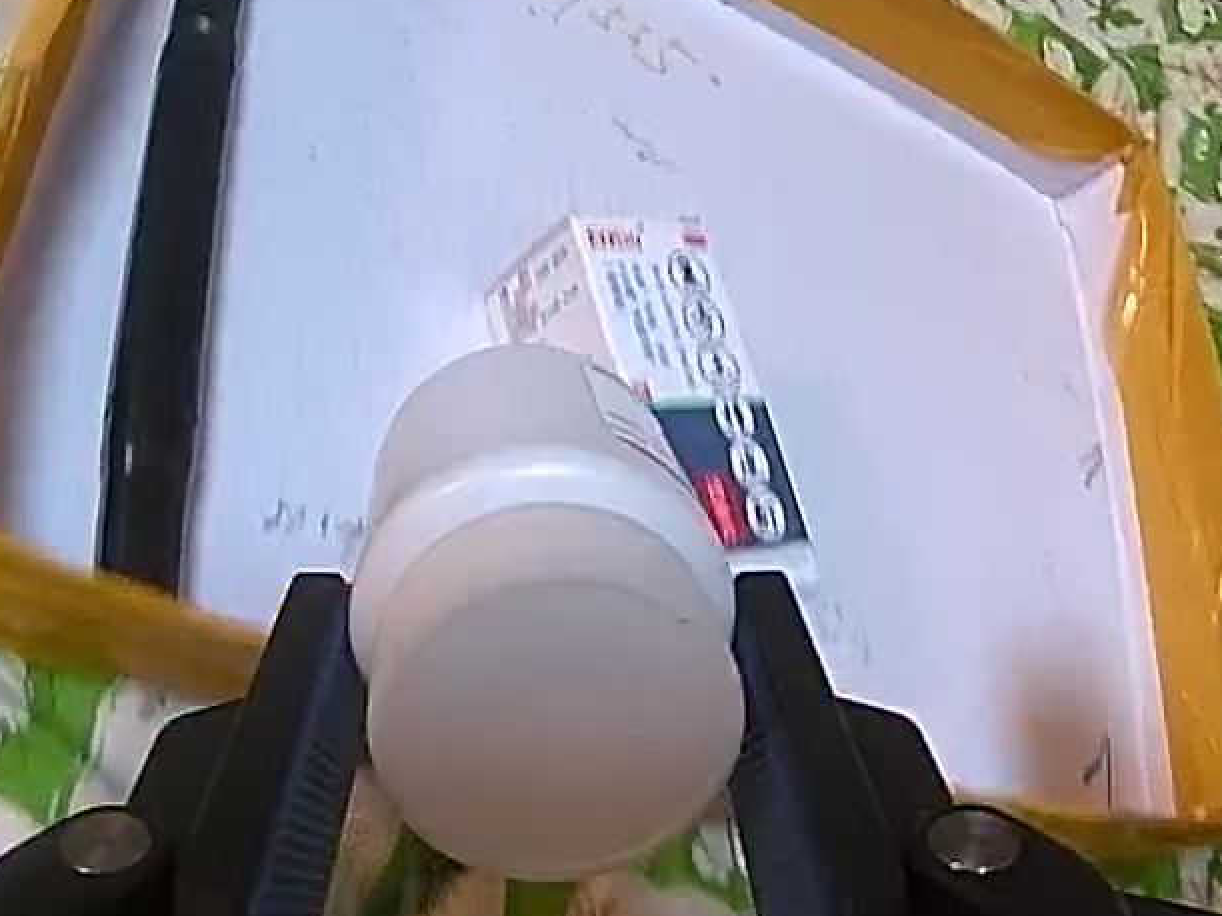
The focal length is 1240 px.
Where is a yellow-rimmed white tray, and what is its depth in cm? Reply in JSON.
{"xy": [1169, 381], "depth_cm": 33.9}
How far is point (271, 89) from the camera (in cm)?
25.0
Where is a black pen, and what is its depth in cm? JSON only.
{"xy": [179, 261], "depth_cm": 20.9}
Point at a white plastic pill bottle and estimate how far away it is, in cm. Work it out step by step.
Location: (549, 621)
Edge pixels: (350, 646), (732, 578)
Size in the image = sqrt((732 - 350)**2 + (646 - 578)**2) = 388 px
Actual size ~ 3.3 cm
Depth = focal length * actual size / size in the image = 1240 * 3.3 / 388 = 10.5 cm
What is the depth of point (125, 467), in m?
0.187
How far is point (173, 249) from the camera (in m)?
0.209
